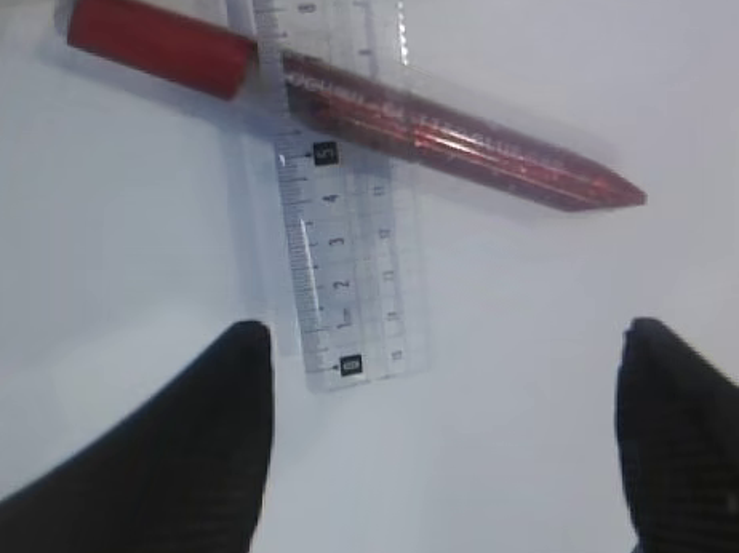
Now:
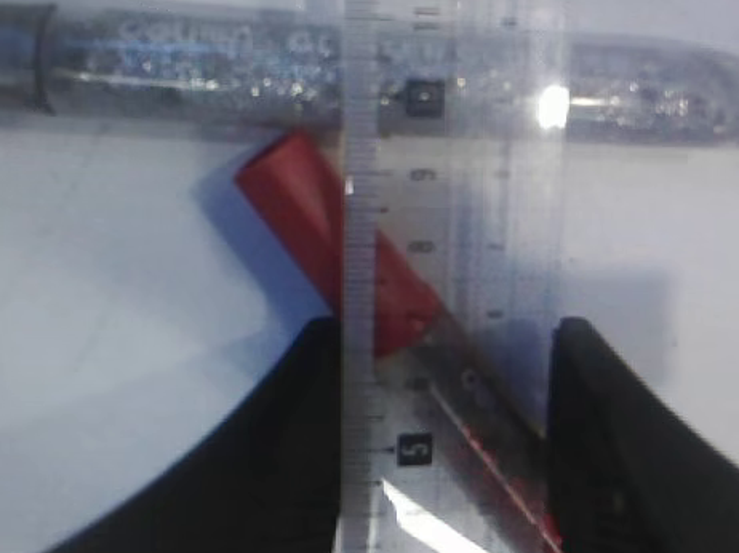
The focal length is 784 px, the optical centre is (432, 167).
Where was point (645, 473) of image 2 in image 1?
on the gripper
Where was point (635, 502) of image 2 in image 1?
on the gripper
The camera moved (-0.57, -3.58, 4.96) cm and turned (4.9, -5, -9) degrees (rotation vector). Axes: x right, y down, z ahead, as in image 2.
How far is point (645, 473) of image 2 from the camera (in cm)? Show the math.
Match in image 1: it moves with the camera, so can't triangulate
Depth by eye ≈ 7.8 cm
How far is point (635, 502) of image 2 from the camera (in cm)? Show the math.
Match in image 1: it moves with the camera, so can't triangulate
Depth by eye ≈ 7.5 cm
